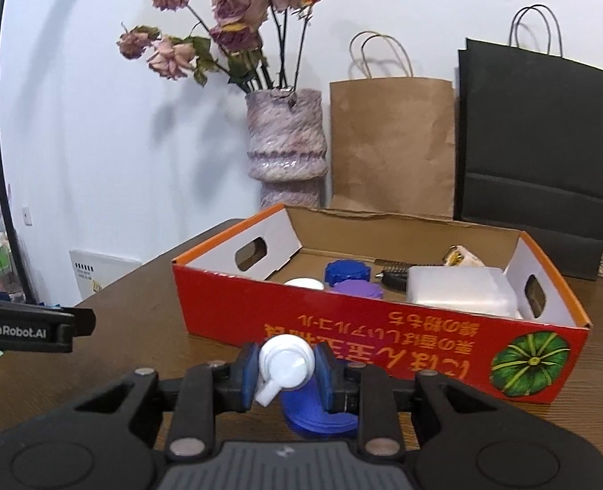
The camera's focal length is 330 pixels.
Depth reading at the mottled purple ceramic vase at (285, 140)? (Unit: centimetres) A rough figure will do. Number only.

49

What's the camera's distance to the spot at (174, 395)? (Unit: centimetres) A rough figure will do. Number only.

8

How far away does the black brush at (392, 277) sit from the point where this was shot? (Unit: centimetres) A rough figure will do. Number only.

36

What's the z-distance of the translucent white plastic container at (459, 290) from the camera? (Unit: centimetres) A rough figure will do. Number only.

23

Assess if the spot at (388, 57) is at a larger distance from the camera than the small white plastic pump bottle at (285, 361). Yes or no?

yes

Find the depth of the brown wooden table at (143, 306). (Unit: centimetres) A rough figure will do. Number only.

34

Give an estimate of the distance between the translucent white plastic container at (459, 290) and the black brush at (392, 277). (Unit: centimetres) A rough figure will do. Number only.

13

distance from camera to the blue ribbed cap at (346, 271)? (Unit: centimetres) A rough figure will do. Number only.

37

